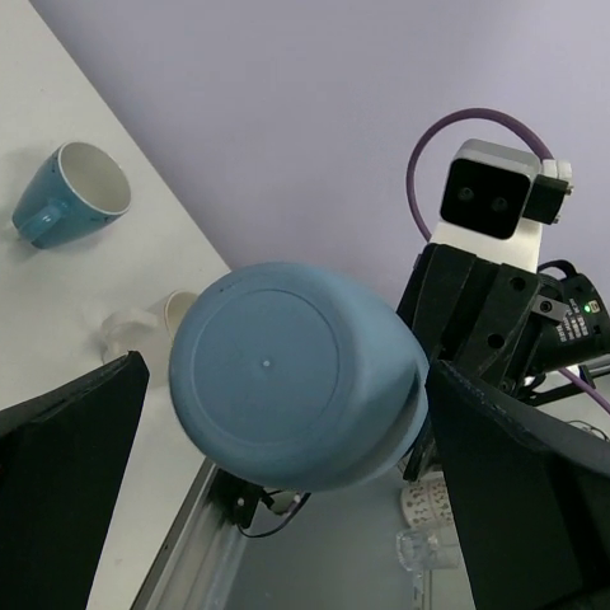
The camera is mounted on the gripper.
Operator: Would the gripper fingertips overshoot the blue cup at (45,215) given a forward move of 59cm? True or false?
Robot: true
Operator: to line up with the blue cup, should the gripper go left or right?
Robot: left
